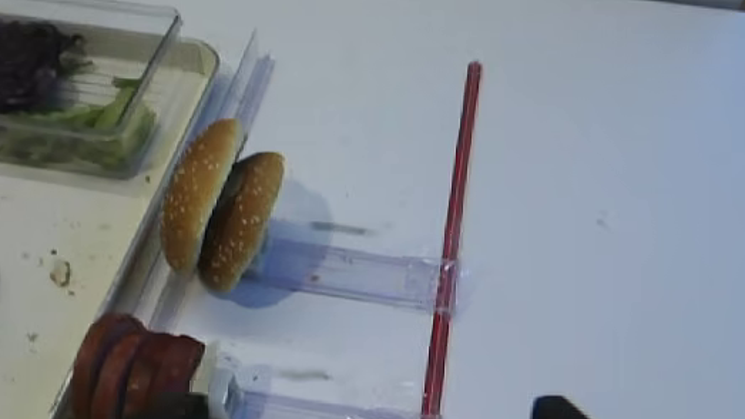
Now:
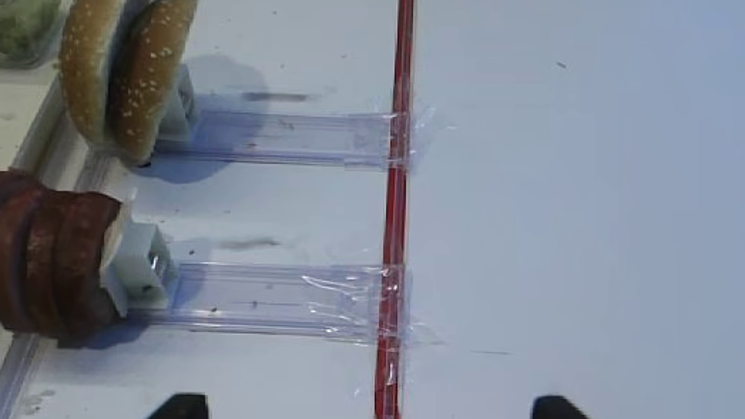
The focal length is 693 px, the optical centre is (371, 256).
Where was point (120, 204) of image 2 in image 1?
[204, 347]
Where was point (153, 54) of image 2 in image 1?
[244, 220]
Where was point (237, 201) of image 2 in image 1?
[297, 332]
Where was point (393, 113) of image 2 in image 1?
[443, 259]
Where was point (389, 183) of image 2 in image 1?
[433, 328]
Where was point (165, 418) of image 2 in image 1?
on the gripper
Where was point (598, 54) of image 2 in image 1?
[634, 214]
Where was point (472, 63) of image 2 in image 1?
[517, 211]
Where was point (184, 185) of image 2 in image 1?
[252, 311]
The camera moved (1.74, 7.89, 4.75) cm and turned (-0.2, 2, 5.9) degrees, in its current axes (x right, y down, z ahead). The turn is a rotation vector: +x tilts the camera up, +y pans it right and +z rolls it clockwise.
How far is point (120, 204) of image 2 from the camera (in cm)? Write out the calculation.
In image 1: (204, 347)
Lens distortion: small
With the camera's turn undone = (204, 347) rotated by (0.2, -2, -5.9) degrees = (189, 363)
Disparity in y = 363 - 204 = 159 px
Pixels from centre = 363 - 256 = 107 px
Depth = (focal length * move down - pixels from centre * move ahead) / disparity = (693 * 7.89 - 107 * 4.75) / 159 = (5467.77 - 508.25) / 159 = 4959.52 / 159 = 31.2 cm
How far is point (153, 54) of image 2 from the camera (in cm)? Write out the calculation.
In image 1: (244, 220)
Lens distortion: small
With the camera's turn undone = (244, 220) rotated by (0.2, -2, -5.9) degrees = (216, 232)
Disparity in y = 232 - 54 = 178 px
Pixels from centre = 232 - 256 = -24 px
Depth = (focal length * move down - pixels from centre * move ahead) / disparity = (693 * 7.89 - (-24) * 4.75) / 178 = (5467.77 - (-114)) / 178 = 5581.77 / 178 = 31.4 cm
